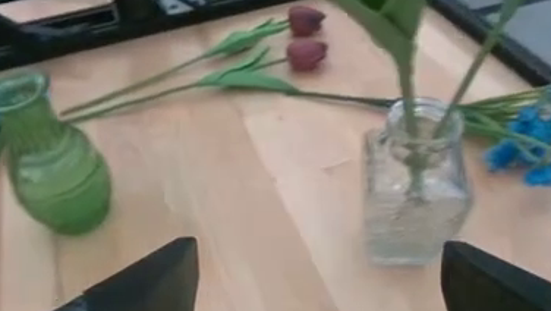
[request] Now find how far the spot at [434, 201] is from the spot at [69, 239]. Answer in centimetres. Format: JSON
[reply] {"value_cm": 29.0}
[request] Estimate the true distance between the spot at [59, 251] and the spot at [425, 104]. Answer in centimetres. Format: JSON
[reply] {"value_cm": 30.3}
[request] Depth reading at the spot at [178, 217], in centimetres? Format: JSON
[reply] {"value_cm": 40.1}
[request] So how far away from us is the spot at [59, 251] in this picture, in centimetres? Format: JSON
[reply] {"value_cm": 38.2}
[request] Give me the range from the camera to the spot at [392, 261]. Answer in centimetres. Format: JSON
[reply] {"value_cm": 34.9}
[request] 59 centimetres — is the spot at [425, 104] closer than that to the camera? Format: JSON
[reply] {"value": true}
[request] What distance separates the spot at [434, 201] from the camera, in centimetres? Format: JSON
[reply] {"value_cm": 28.5}
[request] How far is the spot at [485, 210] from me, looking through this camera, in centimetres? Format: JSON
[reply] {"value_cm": 38.8}
